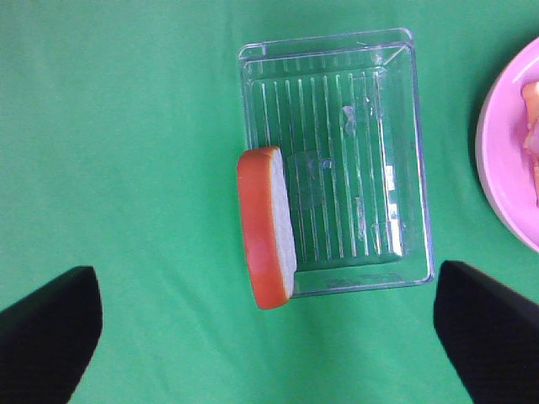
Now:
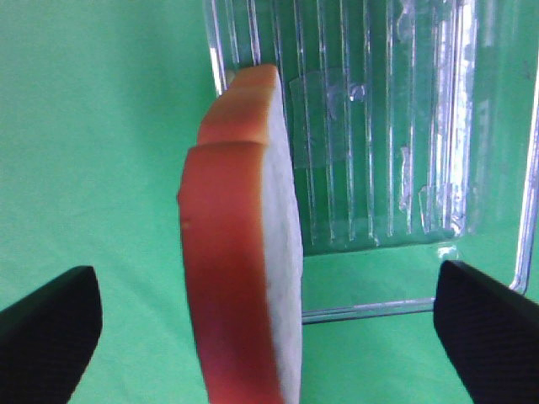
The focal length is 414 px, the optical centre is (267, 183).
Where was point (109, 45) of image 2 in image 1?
[187, 136]
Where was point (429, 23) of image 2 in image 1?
[364, 126]
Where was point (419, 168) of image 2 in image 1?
[369, 211]
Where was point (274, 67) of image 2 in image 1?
[278, 147]
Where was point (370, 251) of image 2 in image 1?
[342, 268]
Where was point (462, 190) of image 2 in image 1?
[399, 227]
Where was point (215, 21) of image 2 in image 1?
[245, 125]
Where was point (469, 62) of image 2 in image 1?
[390, 147]
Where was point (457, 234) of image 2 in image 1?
[399, 257]
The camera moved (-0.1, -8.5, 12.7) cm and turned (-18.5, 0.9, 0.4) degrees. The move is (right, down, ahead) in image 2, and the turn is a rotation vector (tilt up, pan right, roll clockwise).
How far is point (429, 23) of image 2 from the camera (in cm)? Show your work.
Match in image 1: (364, 126)
Lens distortion: small
With the camera's turn undone = (364, 126) rotated by (18.5, -0.9, -0.4) degrees = (366, -22)
Shift in x = 366 − 429 = -63 px
Pixels from centre = 366 − 267 = 99 px
Depth = (focal length × move right − pixels from centre × move ahead) ÷ shift = (414 × (-0.1) − 99 × 12.7) ÷ (-63) = (-41.4 − 1257.3) ÷ (-63) = -1298.7 ÷ (-63) = 20.6 cm
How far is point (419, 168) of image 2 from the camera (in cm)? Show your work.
Match in image 1: (369, 211)
Lens distortion: small
With the camera's turn undone = (369, 211) rotated by (18.5, -0.9, -0.4) degrees = (365, 74)
Shift in y = 74 − 168 = -94 px
Pixels from centre = 74 − 183 = -109 px
Depth = (focal length × move down − pixels from centre × move ahead) ÷ shift = (414 × (-8.5) − (-109) × 12.7) ÷ (-94) = (-3519 − (-1384.3)) ÷ (-94) = -2134.7 ÷ (-94) = 22.7 cm
